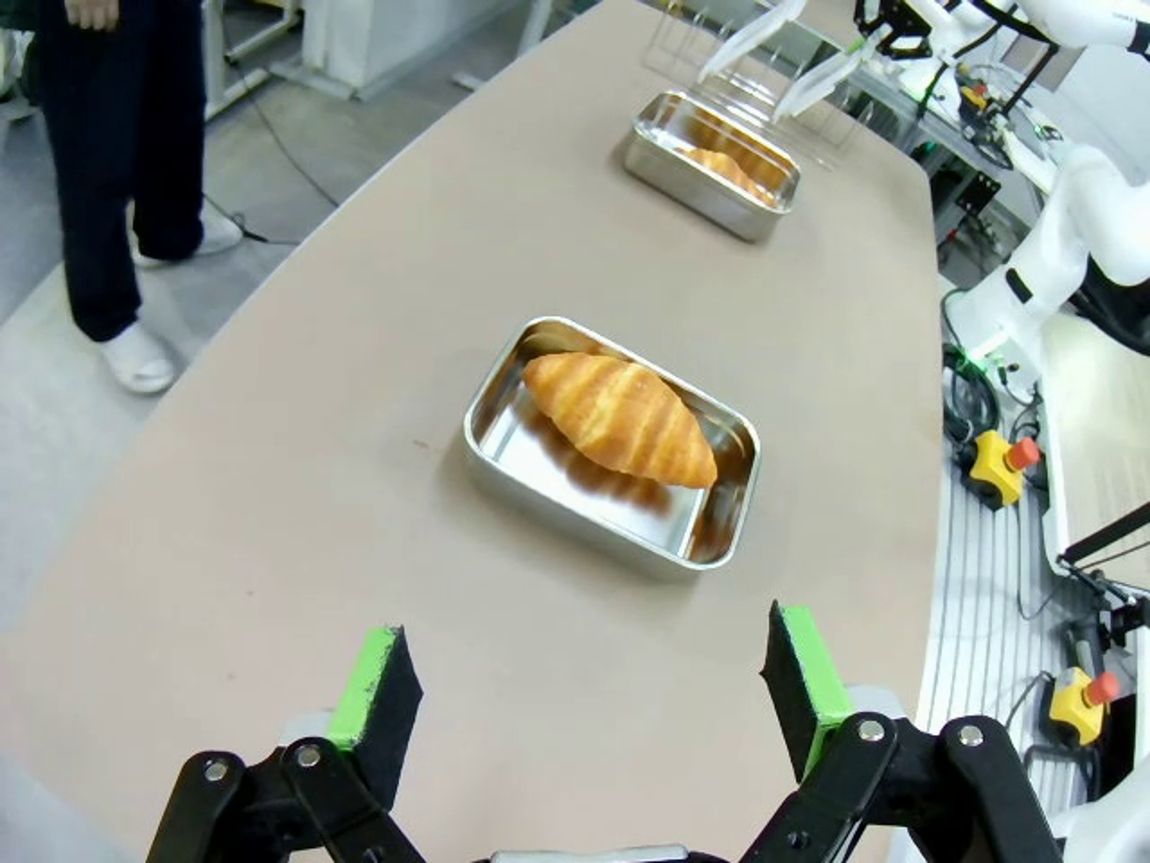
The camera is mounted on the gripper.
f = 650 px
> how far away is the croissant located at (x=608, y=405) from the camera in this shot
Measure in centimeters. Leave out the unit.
42.1
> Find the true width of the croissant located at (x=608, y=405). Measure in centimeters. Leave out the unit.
7.0
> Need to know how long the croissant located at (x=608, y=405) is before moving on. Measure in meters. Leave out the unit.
0.121
